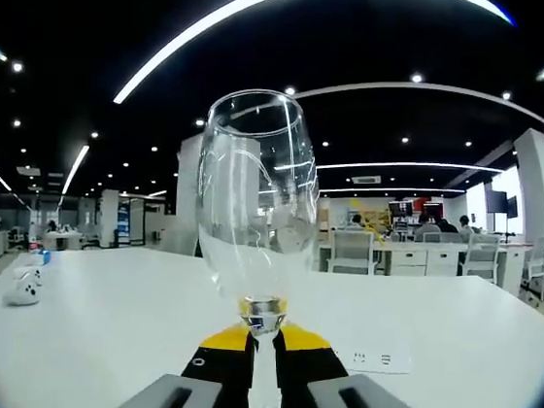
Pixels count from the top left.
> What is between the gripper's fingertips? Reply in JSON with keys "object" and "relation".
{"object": "clear glass", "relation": "between the gripper's fingertips"}
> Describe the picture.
A gripper with yellow and black fingers is at the base of a clear glass above a white table, in an open office with a dark ceiling and bright strip lights.
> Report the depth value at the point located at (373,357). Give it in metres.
0.21 m or so.
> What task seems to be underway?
Gripping or handling a glass
